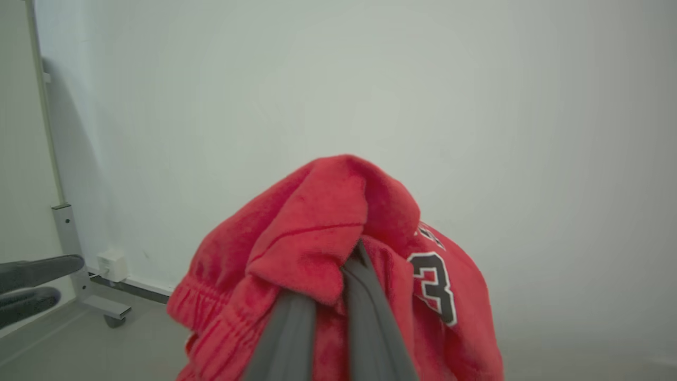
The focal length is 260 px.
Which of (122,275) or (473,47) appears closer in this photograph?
(473,47)

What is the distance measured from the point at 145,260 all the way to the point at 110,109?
1.600 feet

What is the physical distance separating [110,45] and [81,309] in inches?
32.27

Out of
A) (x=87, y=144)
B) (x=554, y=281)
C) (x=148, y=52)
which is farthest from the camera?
(x=87, y=144)

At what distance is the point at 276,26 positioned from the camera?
56.1 cm

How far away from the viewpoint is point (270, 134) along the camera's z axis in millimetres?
635

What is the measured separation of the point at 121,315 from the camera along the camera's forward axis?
0.743m

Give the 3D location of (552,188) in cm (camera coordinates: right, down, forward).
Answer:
(43.0, -4.4, 50.7)

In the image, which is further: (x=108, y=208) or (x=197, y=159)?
(x=108, y=208)

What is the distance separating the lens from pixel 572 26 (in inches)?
16.84

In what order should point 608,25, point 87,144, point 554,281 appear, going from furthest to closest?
point 87,144 → point 554,281 → point 608,25

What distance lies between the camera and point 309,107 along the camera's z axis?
0.592m

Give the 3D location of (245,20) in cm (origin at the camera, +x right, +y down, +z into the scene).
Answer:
(-20.8, -42.7, 57.4)

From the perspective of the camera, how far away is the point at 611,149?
45.9cm

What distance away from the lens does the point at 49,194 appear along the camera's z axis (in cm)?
68.0

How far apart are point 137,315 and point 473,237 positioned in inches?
40.95

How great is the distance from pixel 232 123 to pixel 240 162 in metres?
0.098

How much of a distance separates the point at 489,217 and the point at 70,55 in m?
1.243

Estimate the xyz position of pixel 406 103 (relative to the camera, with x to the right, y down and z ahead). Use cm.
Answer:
(14.3, -22.2, 53.7)

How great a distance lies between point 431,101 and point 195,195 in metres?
0.663

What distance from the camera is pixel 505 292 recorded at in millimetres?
591

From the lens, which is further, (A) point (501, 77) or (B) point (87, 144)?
(B) point (87, 144)

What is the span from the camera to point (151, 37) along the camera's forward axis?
64.5 centimetres
